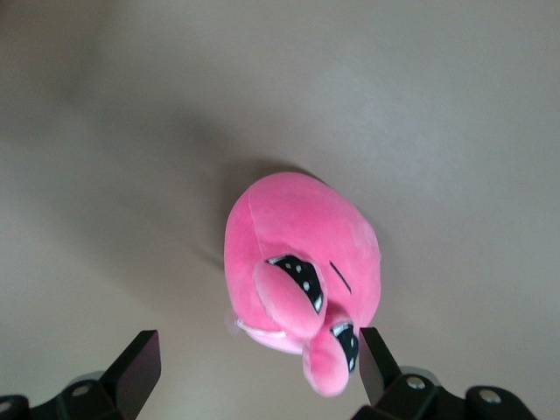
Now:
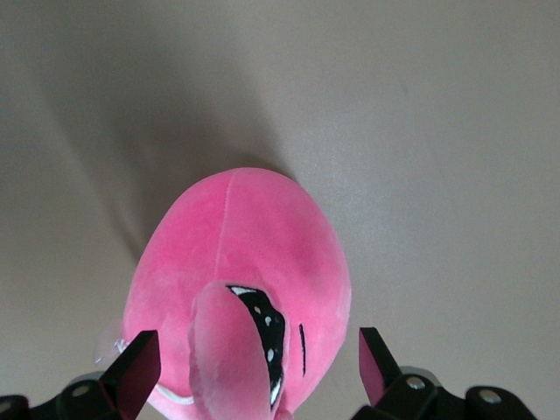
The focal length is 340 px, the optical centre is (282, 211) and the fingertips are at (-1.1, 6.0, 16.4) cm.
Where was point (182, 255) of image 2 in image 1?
[242, 256]
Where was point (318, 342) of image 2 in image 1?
[349, 267]
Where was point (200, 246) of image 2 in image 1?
[248, 246]
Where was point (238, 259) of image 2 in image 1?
[271, 242]
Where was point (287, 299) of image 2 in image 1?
[312, 251]
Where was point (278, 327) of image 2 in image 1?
[308, 270]
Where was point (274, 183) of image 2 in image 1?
[275, 184]
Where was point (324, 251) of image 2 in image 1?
[326, 210]
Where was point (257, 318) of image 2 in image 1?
[289, 271]
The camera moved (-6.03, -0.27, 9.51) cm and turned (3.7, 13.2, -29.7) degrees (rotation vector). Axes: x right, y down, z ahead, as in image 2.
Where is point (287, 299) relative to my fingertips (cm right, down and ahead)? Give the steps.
Match in image 1: (312, 251)
Lens distortion: small
Without the rotation = (312, 251) rotated by (-3.7, -13.2, 29.7) degrees = (206, 263)
Parallax in x = 206 - 287 = -81 px
Pixels from centre = 206 - 282 = -76 px
Depth = (focal length * move right - pixels from centre * move ahead) / parallax = (340 * (-6.03) - (-76) * 9.51) / (-81) = (-2050.2 - (-722.76)) / (-81) = -1327.44 / (-81) = 16.4 cm
Right of the camera = (x - centre x) * depth / focal length = (287 - 282) * 16.4 / 340 = 0.2 cm
Down from the camera = (y - centre y) * depth / focal length = (299 - 211) * 16.4 / 340 = 4.2 cm
Offset = (right, down, depth) - fingertips = (0.2, 4.2, 16.4) - (-1.1, 6.0, 16.4) = (1.3, -1.8, 0.0) cm
If I closed now, would that point be between the fingertips? maybe
